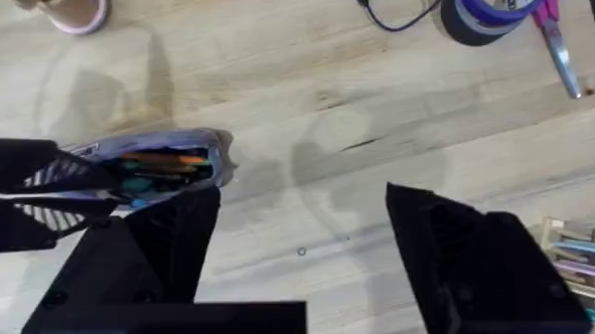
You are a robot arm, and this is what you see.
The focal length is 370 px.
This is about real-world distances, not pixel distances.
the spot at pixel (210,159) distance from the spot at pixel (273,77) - 13.9 centimeters.
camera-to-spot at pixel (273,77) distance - 49.9 centimeters.
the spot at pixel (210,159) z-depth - 46.2 centimeters.
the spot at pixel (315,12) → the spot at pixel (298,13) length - 2.3 centimeters.
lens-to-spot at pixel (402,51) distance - 49.1 centimeters.
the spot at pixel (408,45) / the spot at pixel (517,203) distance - 25.8 centimeters.
